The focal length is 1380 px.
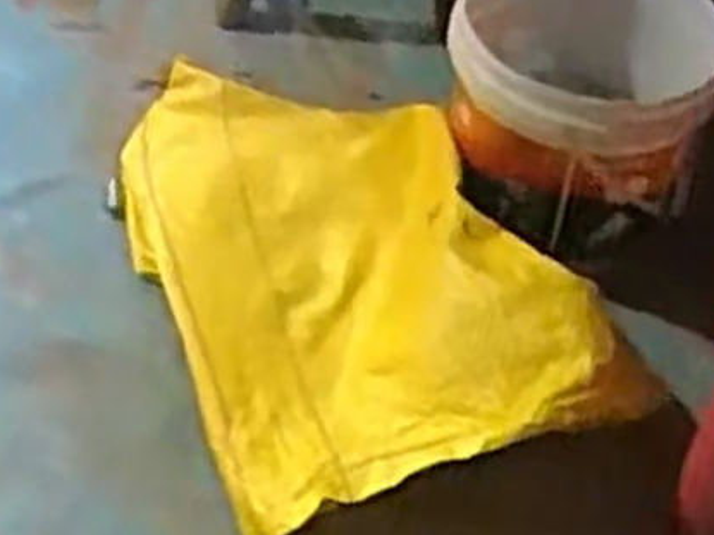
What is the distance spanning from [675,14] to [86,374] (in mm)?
521

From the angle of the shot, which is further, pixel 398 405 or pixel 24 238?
pixel 24 238

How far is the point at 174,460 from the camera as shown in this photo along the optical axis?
3.061 feet

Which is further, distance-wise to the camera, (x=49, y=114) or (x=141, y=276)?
(x=49, y=114)

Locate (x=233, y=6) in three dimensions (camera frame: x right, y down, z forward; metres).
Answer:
(-0.118, -0.249, 1.325)

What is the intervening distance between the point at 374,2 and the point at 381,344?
0.459 meters

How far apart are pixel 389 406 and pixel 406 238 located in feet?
0.425

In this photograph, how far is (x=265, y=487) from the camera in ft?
2.875

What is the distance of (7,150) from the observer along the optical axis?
46.04 inches

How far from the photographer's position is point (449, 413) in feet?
2.959

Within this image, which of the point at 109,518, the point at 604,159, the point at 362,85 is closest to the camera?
the point at 109,518

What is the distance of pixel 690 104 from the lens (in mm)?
949

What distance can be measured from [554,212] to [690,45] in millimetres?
167

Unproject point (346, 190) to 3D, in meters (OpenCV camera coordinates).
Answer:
(-0.008, -0.059, 1.062)

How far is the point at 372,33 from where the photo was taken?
130.0 cm

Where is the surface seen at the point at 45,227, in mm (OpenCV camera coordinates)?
(-250, -32, 1109)

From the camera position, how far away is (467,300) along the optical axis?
93.0 cm

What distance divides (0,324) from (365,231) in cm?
27.9

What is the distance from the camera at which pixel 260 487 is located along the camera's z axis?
0.880 meters

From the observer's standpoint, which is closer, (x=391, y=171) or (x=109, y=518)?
(x=109, y=518)

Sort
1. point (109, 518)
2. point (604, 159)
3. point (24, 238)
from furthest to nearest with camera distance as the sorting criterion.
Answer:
1. point (24, 238)
2. point (604, 159)
3. point (109, 518)

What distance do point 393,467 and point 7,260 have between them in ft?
1.248

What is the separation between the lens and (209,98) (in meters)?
1.171
